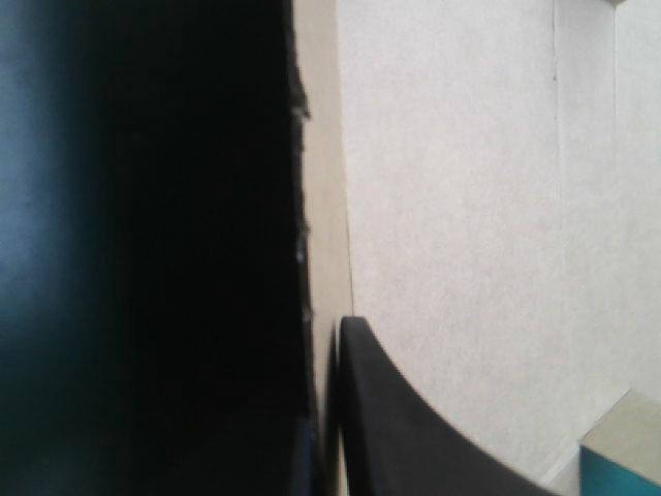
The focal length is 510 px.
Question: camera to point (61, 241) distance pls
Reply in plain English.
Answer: 0.114 m, roughly.

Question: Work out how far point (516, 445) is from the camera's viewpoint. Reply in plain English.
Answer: Somewhere near 0.279 m.

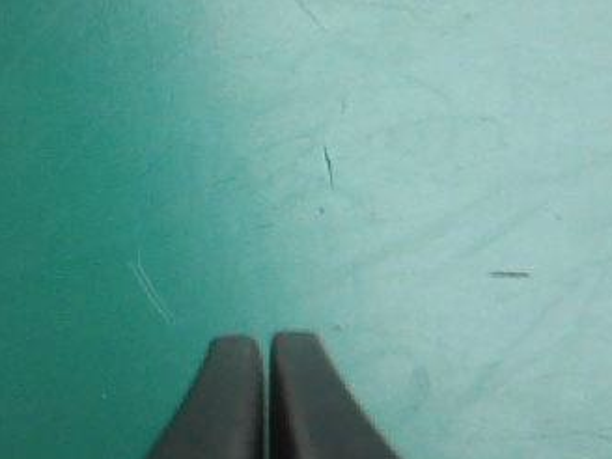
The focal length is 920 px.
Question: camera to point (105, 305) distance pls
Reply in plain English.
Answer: 0.228 m, roughly.

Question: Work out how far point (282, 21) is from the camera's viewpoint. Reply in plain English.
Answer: Somewhere near 0.244 m.

